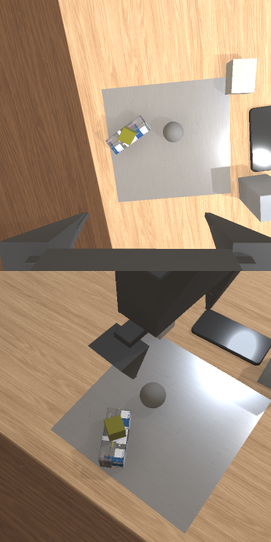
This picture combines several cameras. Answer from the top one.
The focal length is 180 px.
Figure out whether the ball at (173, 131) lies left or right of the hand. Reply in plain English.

The side of the gripper that the ball at (173, 131) is on is the right.

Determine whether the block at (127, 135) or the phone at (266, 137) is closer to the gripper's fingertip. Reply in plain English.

The hand is nearer to either the block at (127, 135) or the phone at (266, 137), and that one is the block.

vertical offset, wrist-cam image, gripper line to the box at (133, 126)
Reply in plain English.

From the hand camera's perspective, the box at (133, 126) is offset from the gripper centerline by 6.5 cm up.

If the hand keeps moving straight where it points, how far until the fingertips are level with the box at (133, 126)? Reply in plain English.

To be level with the box at (133, 126), the gripper must still advance 20.5 cm.

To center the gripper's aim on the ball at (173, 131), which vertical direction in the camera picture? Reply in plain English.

Per the wrist feed, pointing the jaws at the ball at (173, 131) needs a move up.

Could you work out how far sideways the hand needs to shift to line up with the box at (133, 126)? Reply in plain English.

I need to move sideways to line up with the box at (133, 126), and the move is 3.8 cm to the left.

